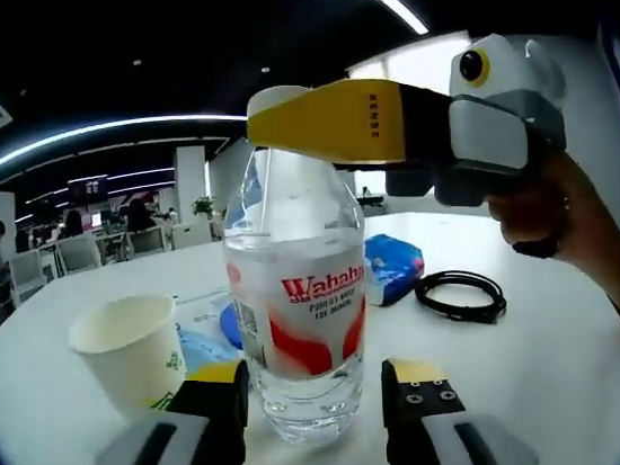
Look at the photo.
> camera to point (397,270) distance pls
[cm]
32
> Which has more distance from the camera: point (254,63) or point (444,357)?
point (254,63)
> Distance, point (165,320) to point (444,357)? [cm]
22
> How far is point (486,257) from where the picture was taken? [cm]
44
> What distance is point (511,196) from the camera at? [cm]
9
